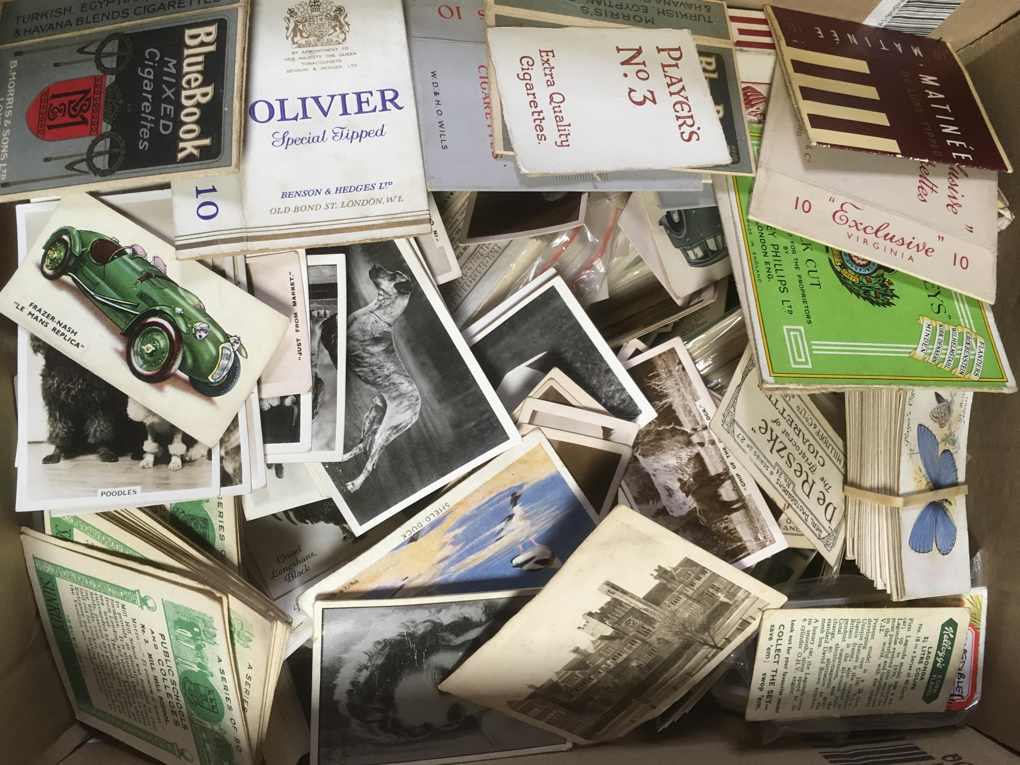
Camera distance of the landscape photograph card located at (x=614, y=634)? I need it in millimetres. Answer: 289 millimetres from the camera.
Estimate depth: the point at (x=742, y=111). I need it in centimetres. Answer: Approximately 26.5 centimetres.
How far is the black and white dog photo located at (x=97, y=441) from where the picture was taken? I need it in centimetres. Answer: Roughly 27.3 centimetres from the viewpoint.
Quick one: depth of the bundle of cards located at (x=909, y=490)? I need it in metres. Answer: Its depth is about 0.294 metres.
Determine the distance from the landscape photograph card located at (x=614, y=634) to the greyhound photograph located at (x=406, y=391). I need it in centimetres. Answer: Roughly 9.7 centimetres.
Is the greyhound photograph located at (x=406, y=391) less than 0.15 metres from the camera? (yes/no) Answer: no
